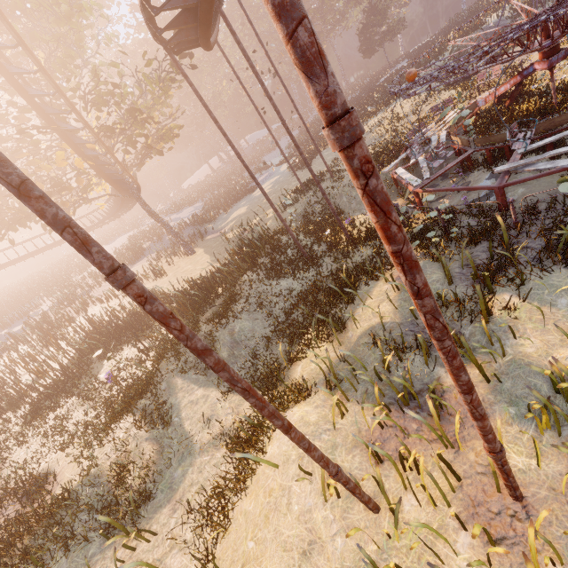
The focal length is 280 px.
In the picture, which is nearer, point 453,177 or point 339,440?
point 339,440

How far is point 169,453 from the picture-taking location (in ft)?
27.9

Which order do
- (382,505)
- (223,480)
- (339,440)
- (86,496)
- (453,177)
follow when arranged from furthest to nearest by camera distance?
1. (453,177)
2. (86,496)
3. (223,480)
4. (339,440)
5. (382,505)

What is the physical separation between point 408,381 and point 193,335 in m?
5.54

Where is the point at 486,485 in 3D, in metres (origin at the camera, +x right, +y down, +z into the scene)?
(3.09, 3.06, 4.32)

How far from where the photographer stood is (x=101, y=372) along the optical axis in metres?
14.3

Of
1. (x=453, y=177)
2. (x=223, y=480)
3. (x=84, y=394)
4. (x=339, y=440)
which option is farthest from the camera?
(x=84, y=394)

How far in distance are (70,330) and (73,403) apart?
948cm

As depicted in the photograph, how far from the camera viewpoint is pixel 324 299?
443 inches

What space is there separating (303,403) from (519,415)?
4.36 m

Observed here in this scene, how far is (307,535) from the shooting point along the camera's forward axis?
495cm

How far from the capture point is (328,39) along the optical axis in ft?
178

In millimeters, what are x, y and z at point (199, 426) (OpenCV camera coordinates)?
(-2665, 4479, 8930)

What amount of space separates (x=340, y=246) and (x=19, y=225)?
65.0 feet

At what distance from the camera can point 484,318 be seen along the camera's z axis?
643cm

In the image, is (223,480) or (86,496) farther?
(86,496)

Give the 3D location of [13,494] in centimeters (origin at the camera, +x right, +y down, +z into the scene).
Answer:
(-898, 700, 944)

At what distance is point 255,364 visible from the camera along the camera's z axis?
10.6 meters

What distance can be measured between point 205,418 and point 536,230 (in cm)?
1093

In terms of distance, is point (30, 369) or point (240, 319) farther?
point (30, 369)

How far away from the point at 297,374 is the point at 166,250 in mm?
21464

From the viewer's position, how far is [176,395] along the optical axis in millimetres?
10359

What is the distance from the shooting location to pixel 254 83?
248ft
